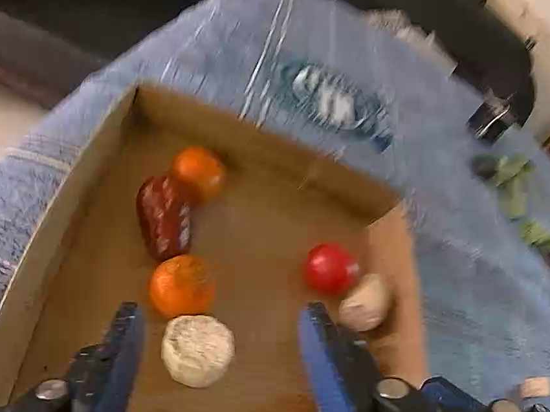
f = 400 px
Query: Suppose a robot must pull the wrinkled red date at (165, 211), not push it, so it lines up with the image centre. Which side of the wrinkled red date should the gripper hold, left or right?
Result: right
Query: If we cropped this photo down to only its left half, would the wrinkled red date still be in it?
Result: yes
